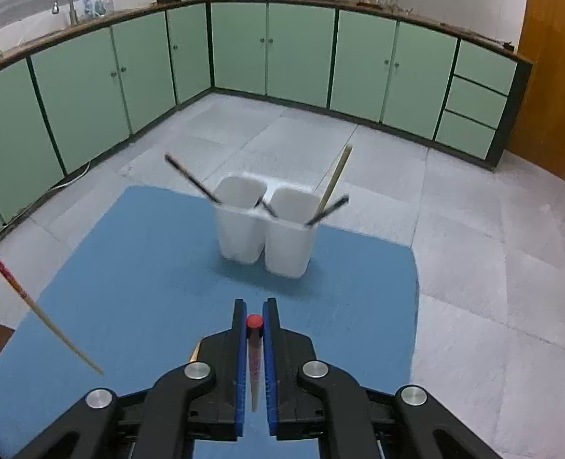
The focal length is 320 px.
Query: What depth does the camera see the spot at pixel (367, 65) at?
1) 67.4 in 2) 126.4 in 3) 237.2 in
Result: 1) 67.4 in
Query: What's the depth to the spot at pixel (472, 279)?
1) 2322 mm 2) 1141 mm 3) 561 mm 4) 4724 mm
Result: 2) 1141 mm
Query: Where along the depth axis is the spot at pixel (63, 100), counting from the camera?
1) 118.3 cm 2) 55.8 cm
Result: 1) 118.3 cm
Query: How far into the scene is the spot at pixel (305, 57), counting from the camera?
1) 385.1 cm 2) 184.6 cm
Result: 2) 184.6 cm
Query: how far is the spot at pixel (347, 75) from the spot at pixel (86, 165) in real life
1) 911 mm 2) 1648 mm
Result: 2) 1648 mm
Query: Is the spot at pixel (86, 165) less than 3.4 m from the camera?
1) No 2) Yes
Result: 2) Yes
